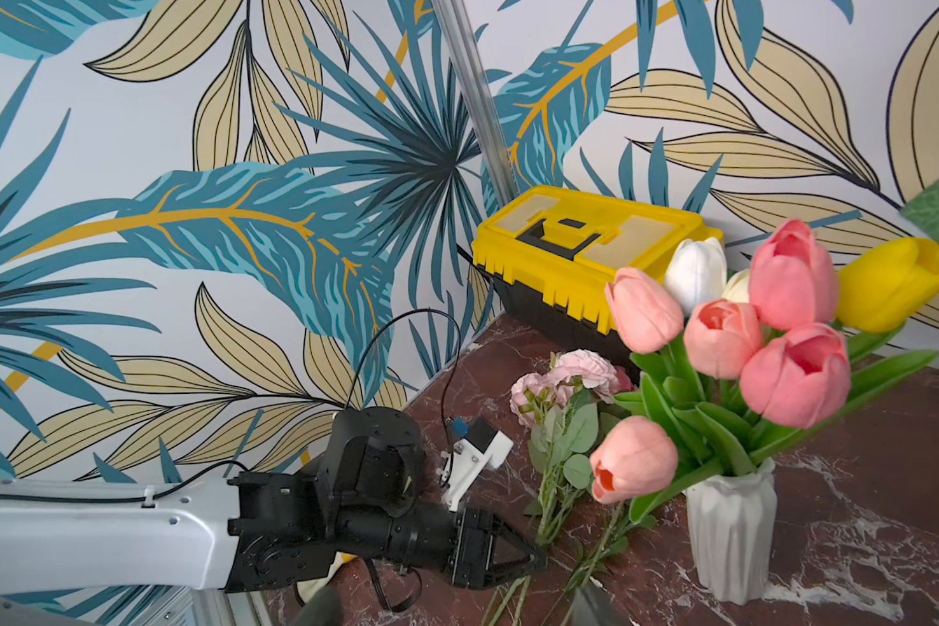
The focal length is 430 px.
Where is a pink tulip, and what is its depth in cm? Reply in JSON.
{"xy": [797, 377], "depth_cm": 17.5}
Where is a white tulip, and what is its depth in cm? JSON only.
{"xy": [695, 277], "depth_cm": 24.1}
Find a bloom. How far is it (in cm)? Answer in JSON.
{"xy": [894, 279], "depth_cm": 19.7}
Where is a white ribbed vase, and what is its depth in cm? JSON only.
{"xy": [733, 504], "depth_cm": 30.4}
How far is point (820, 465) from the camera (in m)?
0.447
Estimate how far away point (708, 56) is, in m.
0.483
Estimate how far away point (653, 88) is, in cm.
54.6
